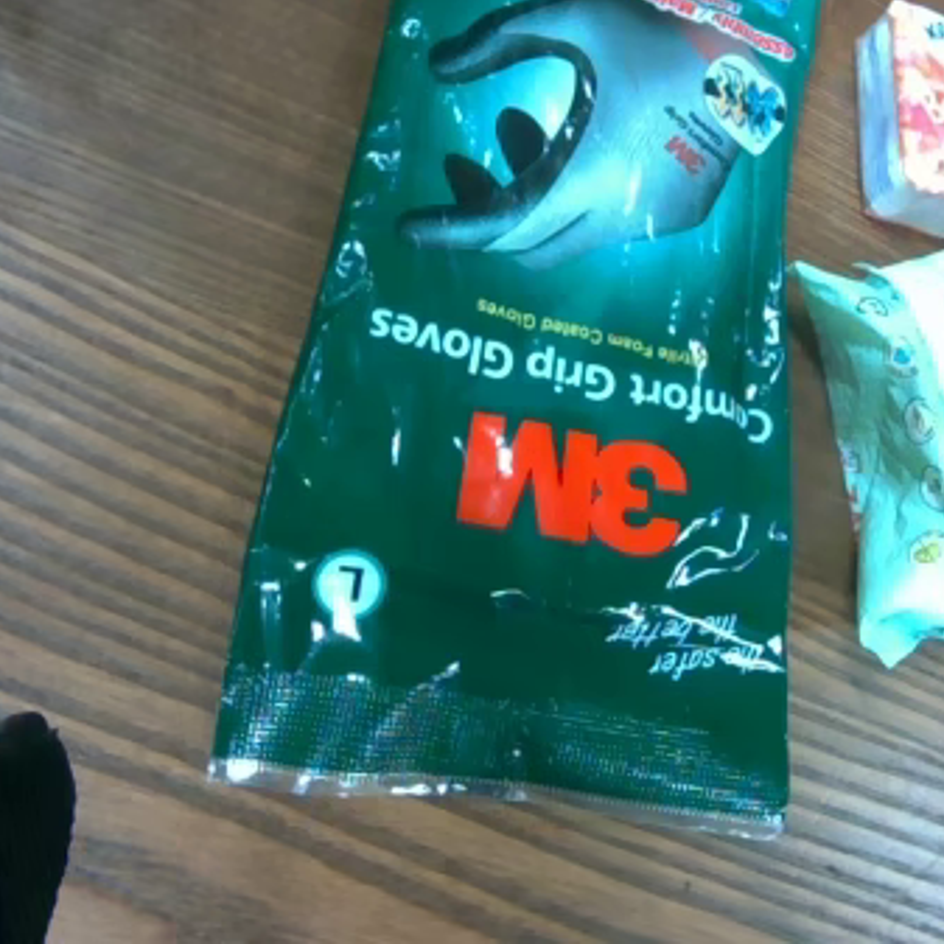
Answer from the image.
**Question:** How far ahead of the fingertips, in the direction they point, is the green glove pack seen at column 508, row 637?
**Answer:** 103mm

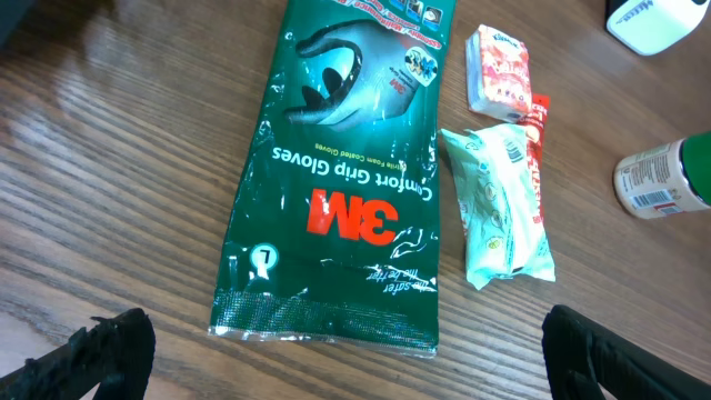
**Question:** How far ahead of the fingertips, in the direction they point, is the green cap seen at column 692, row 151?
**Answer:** 214mm

